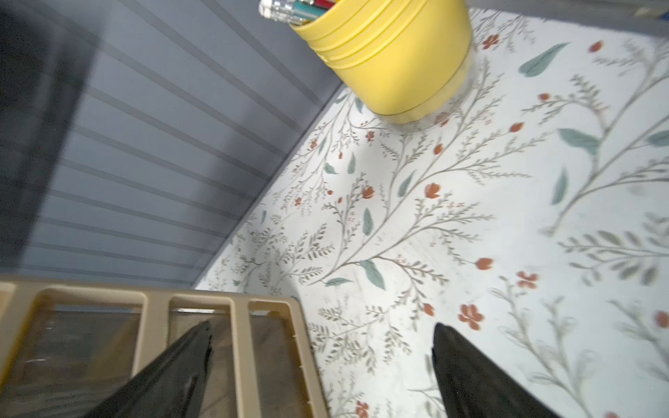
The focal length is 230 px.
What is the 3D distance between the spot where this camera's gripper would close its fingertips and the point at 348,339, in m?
0.173

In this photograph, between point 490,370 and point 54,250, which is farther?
point 54,250

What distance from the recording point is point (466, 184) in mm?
212

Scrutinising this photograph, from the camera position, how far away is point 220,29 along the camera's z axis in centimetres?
31.3

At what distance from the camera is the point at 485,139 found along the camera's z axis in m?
0.212

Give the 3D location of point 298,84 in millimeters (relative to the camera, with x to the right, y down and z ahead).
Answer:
(-45, -189, 395)

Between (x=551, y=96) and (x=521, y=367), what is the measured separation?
192 mm

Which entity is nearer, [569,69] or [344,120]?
[569,69]

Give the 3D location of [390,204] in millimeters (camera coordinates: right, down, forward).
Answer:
(73, -1, 259)

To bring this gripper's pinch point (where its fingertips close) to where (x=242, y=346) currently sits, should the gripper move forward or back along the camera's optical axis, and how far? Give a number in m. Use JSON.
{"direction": "forward", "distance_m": 0.118}

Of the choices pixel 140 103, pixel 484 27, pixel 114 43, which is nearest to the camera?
pixel 484 27

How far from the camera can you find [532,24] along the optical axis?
8.39 inches

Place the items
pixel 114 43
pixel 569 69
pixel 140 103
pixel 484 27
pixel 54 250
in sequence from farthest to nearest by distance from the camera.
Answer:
pixel 54 250, pixel 140 103, pixel 114 43, pixel 484 27, pixel 569 69

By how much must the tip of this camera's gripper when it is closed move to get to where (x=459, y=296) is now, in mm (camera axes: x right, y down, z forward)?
(110, 19, 95)

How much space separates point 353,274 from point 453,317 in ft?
0.347

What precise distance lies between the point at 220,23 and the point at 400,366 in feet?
1.386

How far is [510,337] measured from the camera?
164 millimetres

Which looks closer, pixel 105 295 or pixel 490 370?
pixel 490 370

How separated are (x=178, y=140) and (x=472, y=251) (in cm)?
42.4

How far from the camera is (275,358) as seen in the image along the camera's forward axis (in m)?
0.240

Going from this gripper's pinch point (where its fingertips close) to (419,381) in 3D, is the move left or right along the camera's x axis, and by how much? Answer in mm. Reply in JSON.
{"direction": "right", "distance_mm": 77}

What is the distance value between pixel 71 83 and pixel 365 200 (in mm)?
390

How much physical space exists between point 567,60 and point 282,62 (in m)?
0.331

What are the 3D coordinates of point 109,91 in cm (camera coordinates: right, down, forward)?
(-28.4, -14.0, 30.9)

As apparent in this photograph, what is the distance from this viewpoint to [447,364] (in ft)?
0.289

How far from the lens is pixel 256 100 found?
0.385m

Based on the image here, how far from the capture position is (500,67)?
0.221 meters
